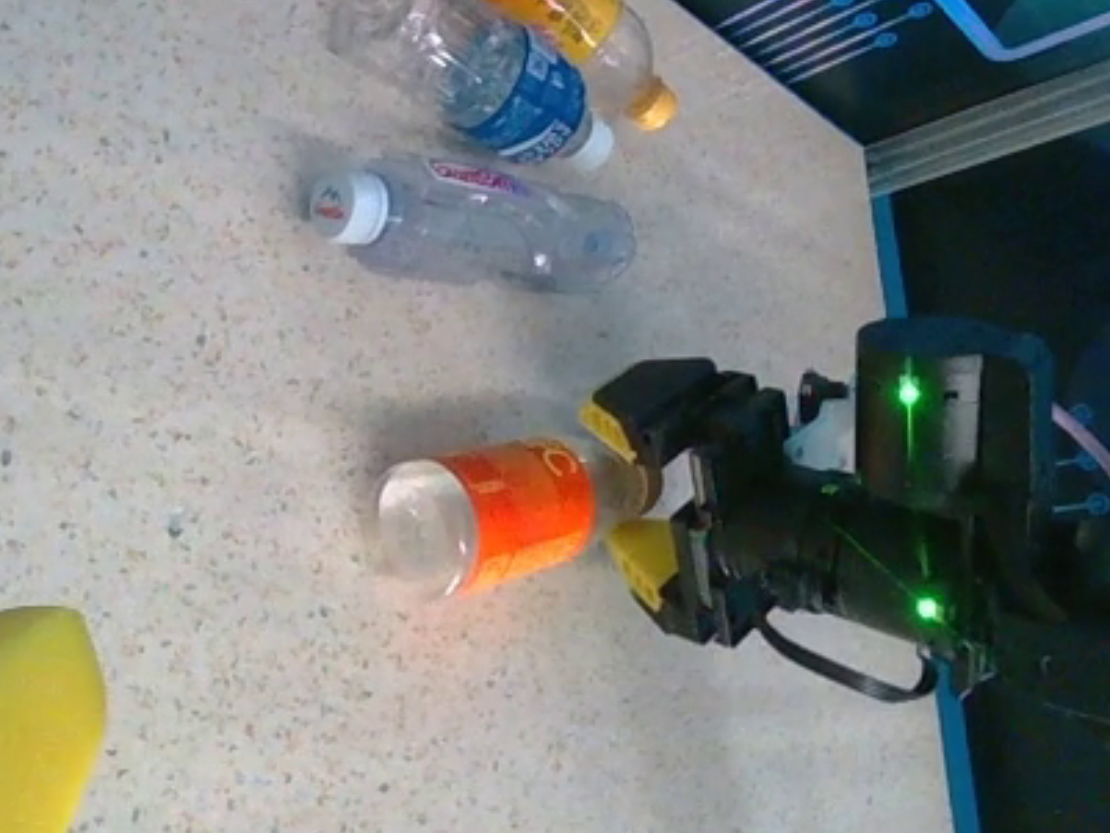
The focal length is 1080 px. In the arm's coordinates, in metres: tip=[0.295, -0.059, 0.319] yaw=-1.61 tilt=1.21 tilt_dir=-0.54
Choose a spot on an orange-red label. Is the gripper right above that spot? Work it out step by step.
Orange-red label: at (530, 488)
Where the gripper would land: left of the picture
Offset right in the picture ~ 0.251 m
Offset up in the picture ~ 0.122 m
Picture right, in the arm's axes = (cos(yaw), sin(yaw)) = (cos(-1.61), sin(-1.61)) = (-0.039, -0.999)
Picture up, in the arm's axes = (-sin(yaw), cos(yaw)) = (0.999, -0.039)
Move = offset right * picture right + offset up * picture up = 0.251 * (-0.039, -0.999) + 0.122 * (0.999, -0.039) = (0.112, -0.256) m
Goal = tip + move = (0.295, -0.059) + (0.112, -0.256) = (0.407, -0.315) m
Length of the move = sqrt(0.112**2 + (-0.256)**2) = 0.279 m
Lined up (within 0.02 m)? 0.279 >= 0.02, so no
